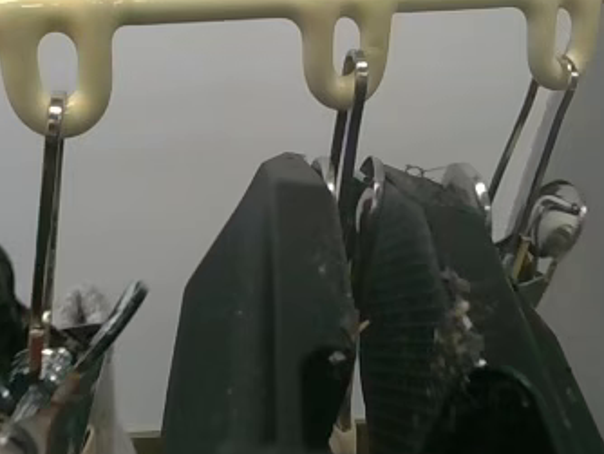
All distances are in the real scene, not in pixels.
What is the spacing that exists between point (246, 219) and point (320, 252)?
1.2 cm

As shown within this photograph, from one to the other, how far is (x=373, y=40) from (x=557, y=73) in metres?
0.06

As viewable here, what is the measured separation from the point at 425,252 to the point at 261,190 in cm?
2.1

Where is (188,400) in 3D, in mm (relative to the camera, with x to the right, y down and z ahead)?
(-10, 16, 67)

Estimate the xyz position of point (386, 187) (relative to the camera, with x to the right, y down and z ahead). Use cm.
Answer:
(1.0, -0.5, 9.0)

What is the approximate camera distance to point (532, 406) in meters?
0.07

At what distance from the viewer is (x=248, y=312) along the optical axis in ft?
0.22

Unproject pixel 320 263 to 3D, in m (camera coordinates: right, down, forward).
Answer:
(0.002, 0.003, 0.072)

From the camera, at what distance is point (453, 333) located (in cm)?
6.9

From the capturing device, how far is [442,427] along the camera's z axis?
2.70 inches

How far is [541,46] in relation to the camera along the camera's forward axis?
0.17m

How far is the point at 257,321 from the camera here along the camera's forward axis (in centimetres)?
6.6

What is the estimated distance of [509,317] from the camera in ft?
0.23

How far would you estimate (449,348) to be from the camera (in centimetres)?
6.8

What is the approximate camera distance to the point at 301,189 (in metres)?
0.08

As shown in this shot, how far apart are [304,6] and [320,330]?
0.08 meters
